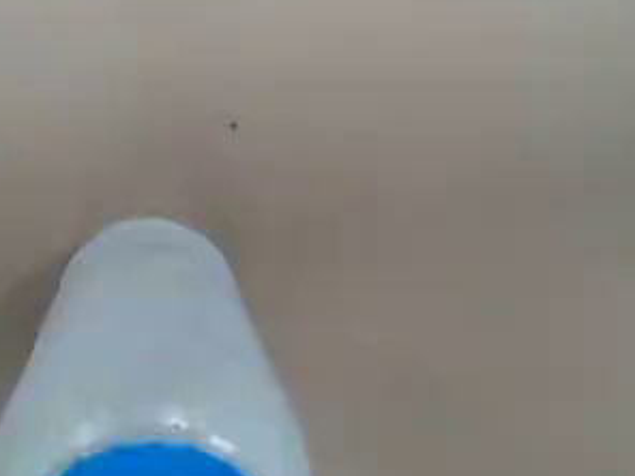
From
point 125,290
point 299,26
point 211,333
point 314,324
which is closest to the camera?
point 211,333

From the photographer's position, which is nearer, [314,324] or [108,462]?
[108,462]

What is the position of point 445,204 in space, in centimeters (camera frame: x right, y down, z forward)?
(6.2, -1.6, 42.9)

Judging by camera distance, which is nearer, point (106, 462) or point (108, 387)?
point (106, 462)

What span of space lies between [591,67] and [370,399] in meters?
0.199

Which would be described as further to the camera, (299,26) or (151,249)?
(299,26)

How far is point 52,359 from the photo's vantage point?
0.219 meters

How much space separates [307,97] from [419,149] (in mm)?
61

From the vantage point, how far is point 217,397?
190 millimetres

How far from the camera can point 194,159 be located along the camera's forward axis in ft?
1.309

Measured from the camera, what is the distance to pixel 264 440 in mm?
188

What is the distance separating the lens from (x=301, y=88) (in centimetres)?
40.4

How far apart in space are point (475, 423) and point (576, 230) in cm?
11.3

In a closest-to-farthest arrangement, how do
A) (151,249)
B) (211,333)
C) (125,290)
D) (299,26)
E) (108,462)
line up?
(108,462), (211,333), (125,290), (151,249), (299,26)

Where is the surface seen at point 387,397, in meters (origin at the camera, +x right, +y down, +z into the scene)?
(0.036, 0.084, 0.441)

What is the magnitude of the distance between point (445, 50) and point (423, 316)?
0.435 ft

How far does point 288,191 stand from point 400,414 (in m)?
0.134

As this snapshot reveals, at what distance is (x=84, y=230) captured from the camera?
393mm

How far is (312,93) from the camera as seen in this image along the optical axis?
0.405m

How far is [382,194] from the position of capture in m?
0.422

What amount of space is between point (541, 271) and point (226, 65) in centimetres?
19.3

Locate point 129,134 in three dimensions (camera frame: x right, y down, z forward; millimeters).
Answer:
(-89, -49, 390)

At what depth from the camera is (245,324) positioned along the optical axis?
27.9 cm
